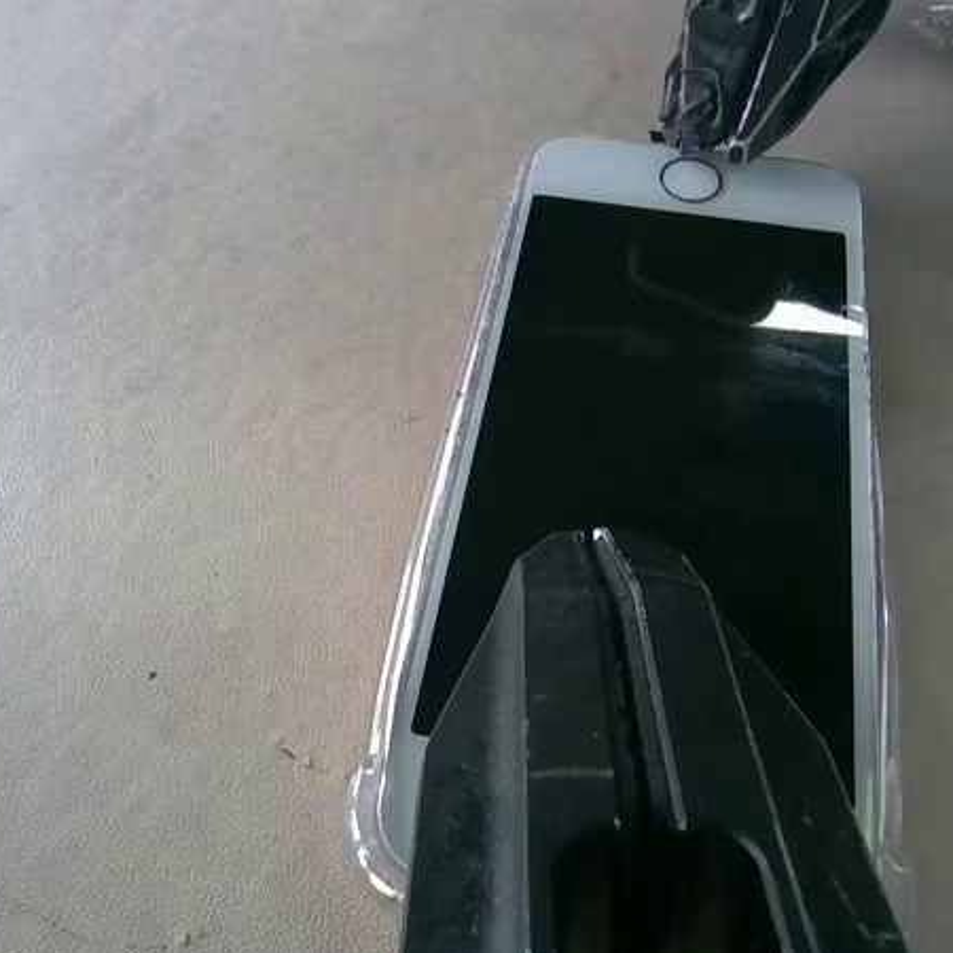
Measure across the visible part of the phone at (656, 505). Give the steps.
Real size ≈ 6.4 cm
Edge pixels: (423, 521), (875, 492)
Size in pixels = √((875 - 423)² + (521 - 492)²) = 453 px
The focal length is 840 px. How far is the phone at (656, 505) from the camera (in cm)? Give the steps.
Depth = focal length · real size / size in pixels = 840 · 6.4 / 453 = 11.9 cm
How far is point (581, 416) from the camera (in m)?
0.123
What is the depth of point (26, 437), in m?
0.129
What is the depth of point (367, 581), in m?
0.115
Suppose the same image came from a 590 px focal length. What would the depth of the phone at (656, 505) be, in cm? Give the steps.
Depth = focal length · real size / size in pixels = 590 · 6.4 / 453 = 8.3 cm
